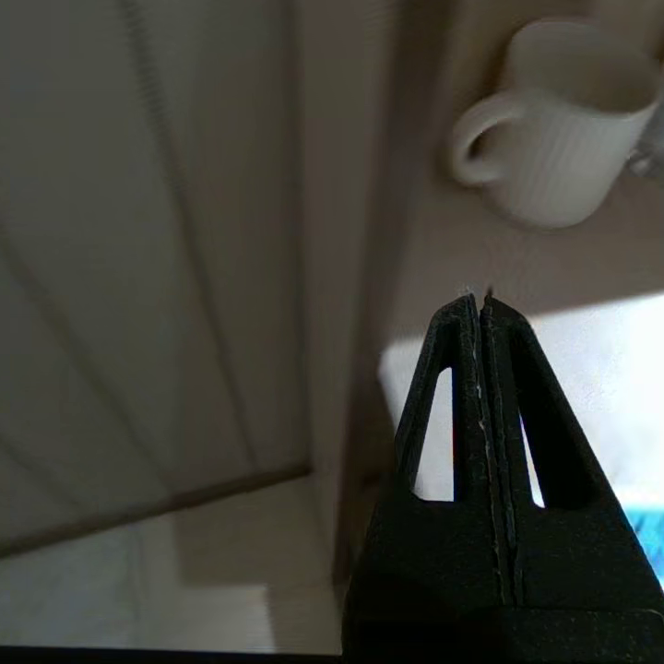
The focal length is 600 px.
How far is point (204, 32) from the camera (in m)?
0.26
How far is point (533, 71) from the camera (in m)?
0.36
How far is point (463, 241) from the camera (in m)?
0.40
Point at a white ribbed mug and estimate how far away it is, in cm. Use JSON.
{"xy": [552, 155], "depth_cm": 35.1}
